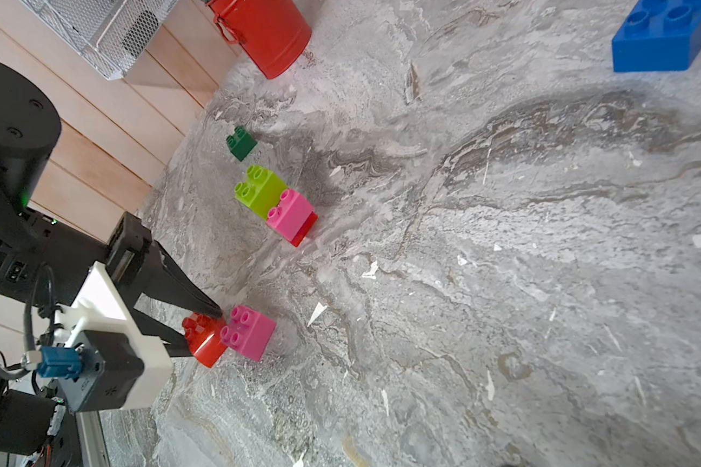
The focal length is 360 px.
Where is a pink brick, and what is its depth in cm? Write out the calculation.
Pixel: (292, 213)
Endpoints: (277, 231), (302, 196)
Apparent span = sqrt((302 - 277)^2 + (231 - 196)^2) = 43 px
Real span ≈ 3.3 cm
Distance from the camera = focal length * real span / apparent span = 360 * 3.3 / 43 = 27.6 cm
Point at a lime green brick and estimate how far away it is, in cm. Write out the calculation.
Pixel: (259, 193)
Endpoints: (248, 207), (273, 172)
Apparent span = sqrt((273 - 248)^2 + (207 - 172)^2) = 43 px
Real span ≈ 3.2 cm
Distance from the camera = focal length * real span / apparent span = 360 * 3.2 / 43 = 26.8 cm
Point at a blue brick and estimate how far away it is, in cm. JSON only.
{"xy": [670, 24], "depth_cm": 17.3}
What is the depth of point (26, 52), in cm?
55.0
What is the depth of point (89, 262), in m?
0.25
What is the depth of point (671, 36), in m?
0.17
